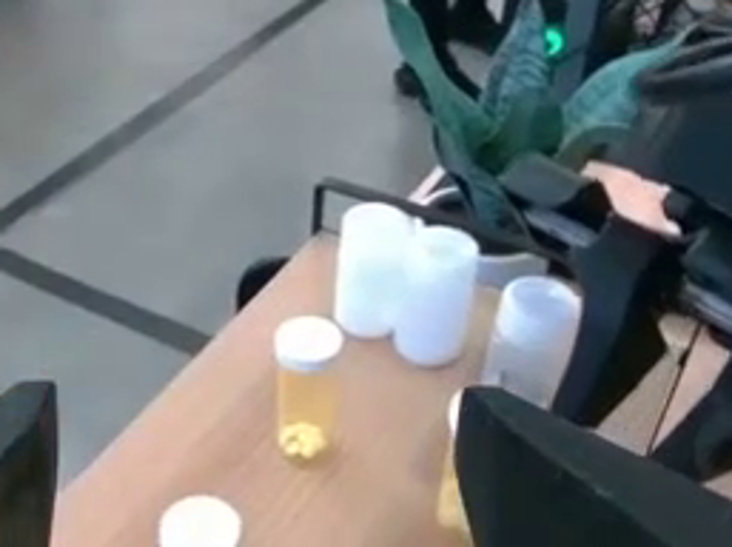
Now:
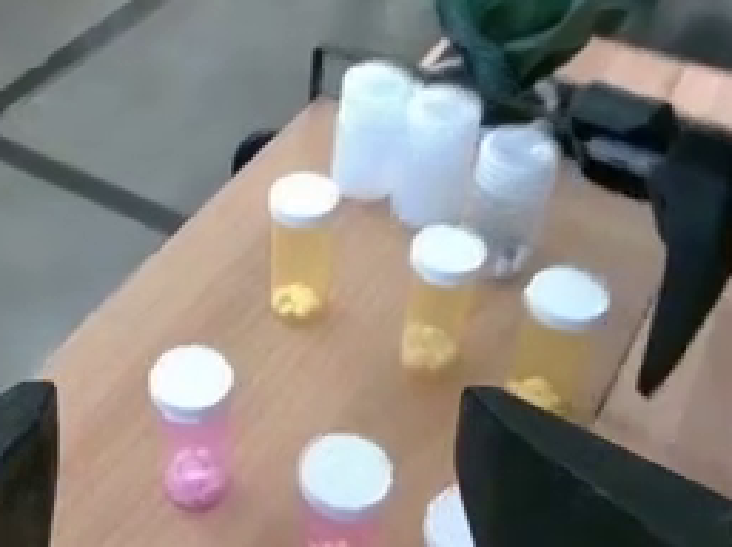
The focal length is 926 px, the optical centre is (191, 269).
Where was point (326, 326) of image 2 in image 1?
[332, 468]
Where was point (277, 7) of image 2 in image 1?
[278, 121]
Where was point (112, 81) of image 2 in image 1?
[117, 194]
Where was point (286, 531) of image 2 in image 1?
out of view
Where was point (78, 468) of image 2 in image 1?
out of view
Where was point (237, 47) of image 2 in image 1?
[239, 160]
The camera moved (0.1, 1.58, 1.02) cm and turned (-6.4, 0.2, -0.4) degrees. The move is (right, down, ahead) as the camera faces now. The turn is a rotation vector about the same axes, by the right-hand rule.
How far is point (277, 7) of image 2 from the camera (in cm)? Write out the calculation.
Match in image 1: (278, 121)
Lens distortion: small
With the camera's turn undone = (278, 121) rotated by (6.4, -0.2, 0.4) degrees = (278, 13)
Parallax in y = 13 - 7 = 6 px, too small to triangulate
Estimated depth ≈ 266.8 cm
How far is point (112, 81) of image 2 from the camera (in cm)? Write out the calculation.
Match in image 1: (117, 194)
Lens distortion: small
With the camera's turn undone = (117, 194) rotated by (6.4, -0.2, 0.4) degrees = (113, 88)
Parallax in y = 88 - 81 = 7 px, too small to triangulate
Estimated depth ≈ 240.2 cm
